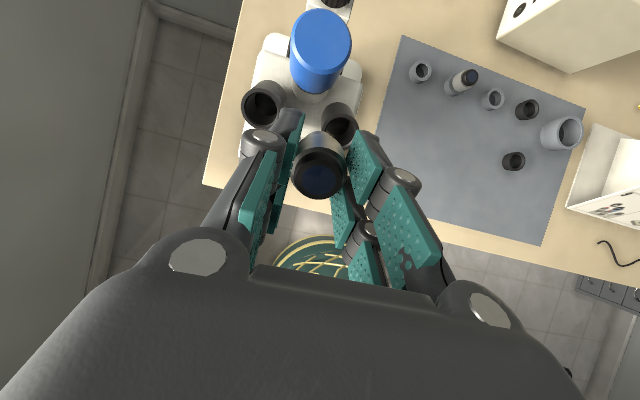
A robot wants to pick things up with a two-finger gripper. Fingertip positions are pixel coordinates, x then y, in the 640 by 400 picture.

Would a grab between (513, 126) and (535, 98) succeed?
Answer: Yes

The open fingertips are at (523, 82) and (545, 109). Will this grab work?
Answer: No

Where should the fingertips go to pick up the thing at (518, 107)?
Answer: [[521, 96], [525, 125]]

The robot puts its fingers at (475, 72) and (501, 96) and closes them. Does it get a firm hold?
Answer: No

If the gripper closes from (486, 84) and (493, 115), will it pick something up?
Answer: Yes

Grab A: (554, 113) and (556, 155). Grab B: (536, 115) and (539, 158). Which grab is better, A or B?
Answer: A

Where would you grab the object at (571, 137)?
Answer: [[556, 113], [557, 155]]

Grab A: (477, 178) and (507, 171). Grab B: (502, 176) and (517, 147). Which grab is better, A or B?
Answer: B

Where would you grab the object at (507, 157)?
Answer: [[510, 146], [510, 175]]

